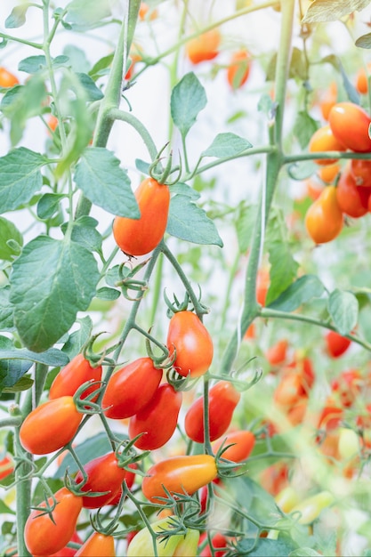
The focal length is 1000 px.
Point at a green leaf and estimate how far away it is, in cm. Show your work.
Position in the image: (51, 289)
Edge pixels: (30, 349), (68, 238)
Span in pixels = √((68 − 30)² + (349 − 238)²) = 117 px
Actual span ≈ 5.6 cm
Distance from the camera = focal length × actual span ÷ span in pixels = 1000 × 5.6 ÷ 117 = 47.9 cm
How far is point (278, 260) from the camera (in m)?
0.76
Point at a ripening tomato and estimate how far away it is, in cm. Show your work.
Position in the image: (147, 221)
Edge pixels: (127, 254), (161, 184)
Span in pixels = √((161 − 127)² + (254 − 184)²) = 78 px
Actual span ≈ 3.8 cm
Distance from the camera = focal length × actual span ÷ span in pixels = 1000 × 3.8 ÷ 78 = 48.7 cm
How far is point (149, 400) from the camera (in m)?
0.54
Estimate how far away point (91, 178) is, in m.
0.48
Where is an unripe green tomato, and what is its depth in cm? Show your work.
Position in the image: (313, 506)
Edge pixels: (298, 520), (331, 494)
Span in pixels = √((331 − 298)² + (520 − 494)²) = 42 px
Actual span ≈ 3.1 cm
Distance from the camera = focal length × actual span ÷ span in pixels = 1000 × 3.1 ÷ 42 = 73.8 cm
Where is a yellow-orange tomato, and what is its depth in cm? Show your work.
Position in the image: (325, 217)
Edge pixels: (319, 243), (330, 186)
Span in pixels = √((330 − 319)² + (243 − 186)²) = 58 px
Actual span ≈ 4.2 cm
Distance from the camera = focal length × actual span ÷ span in pixels = 1000 × 4.2 ÷ 58 = 72.4 cm
